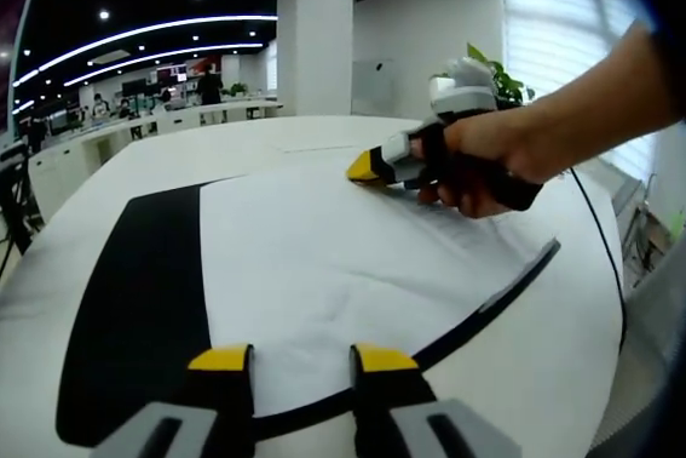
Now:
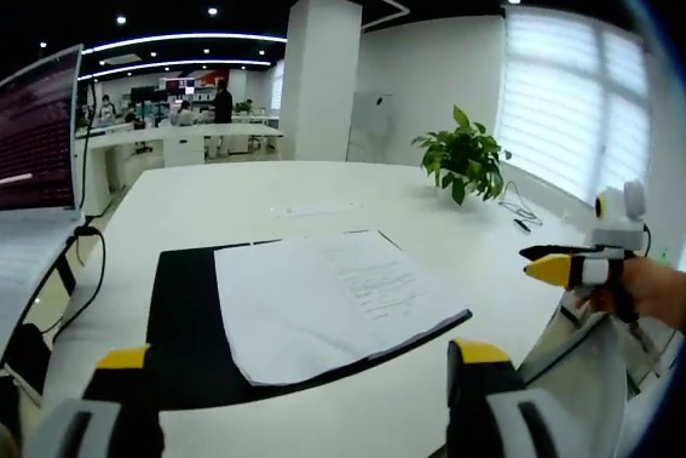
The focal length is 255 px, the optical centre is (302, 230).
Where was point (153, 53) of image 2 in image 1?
[141, 47]
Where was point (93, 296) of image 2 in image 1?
[38, 260]
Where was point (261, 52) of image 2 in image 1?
[252, 33]
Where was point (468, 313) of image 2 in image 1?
[556, 244]
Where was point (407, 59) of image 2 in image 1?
[403, 24]
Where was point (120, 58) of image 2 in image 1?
[108, 56]
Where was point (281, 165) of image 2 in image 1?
[281, 120]
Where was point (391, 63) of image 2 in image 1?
[387, 29]
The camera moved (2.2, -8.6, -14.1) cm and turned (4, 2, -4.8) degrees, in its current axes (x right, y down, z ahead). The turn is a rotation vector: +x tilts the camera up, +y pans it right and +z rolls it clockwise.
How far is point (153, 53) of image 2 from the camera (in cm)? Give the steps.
In image 1: (141, 47)
Lens distortion: too large to triangulate
Estimated depth ~ 430.3 cm
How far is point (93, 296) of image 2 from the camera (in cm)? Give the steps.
In image 1: (38, 260)
Lens distortion: too large to triangulate
Estimated depth ~ 29.9 cm
